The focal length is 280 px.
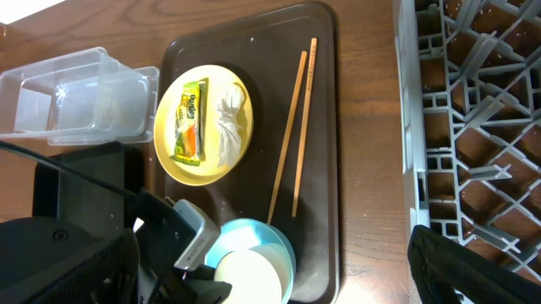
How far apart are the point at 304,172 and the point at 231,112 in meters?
0.133

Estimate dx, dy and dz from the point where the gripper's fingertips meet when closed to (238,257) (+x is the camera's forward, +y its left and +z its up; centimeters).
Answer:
(18.7, 3.0, -7.6)

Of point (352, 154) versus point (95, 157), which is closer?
point (352, 154)

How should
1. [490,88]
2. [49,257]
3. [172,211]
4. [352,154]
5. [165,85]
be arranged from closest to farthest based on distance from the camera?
[49,257] → [172,211] → [490,88] → [352,154] → [165,85]

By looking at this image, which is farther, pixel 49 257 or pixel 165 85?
pixel 165 85

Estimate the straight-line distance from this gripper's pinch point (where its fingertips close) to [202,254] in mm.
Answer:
153

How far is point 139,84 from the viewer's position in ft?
1.580

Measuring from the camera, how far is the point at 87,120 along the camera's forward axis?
1.824ft

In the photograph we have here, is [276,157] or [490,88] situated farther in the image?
[276,157]

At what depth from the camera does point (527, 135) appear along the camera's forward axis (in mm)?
259

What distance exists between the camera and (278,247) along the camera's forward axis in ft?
1.020

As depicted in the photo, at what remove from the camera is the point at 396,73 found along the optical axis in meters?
0.324

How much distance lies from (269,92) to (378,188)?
19.3cm

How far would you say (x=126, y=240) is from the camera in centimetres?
8.9

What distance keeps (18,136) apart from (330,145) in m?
0.542

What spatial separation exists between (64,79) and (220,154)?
15.68 inches

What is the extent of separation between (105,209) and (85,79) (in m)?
0.260

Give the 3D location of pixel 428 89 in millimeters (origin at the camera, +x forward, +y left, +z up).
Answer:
(303, -178, 68)

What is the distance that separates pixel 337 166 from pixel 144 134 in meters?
0.339

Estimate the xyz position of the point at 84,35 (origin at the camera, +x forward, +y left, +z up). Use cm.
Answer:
(60.8, 41.0, 25.7)

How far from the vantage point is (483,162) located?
27.5cm

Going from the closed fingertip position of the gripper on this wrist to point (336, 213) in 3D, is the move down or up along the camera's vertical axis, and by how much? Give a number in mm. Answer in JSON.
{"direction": "down", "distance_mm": 40}

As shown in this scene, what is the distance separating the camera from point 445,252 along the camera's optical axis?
0.248ft

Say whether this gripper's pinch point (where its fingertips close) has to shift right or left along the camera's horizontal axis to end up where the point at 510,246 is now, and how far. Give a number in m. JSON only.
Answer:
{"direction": "right", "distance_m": 0.205}

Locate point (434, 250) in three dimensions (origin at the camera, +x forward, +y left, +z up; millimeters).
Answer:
(81, -50, -30)

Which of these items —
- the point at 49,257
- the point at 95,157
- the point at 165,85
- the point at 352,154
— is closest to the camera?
the point at 49,257

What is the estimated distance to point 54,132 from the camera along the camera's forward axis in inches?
17.06
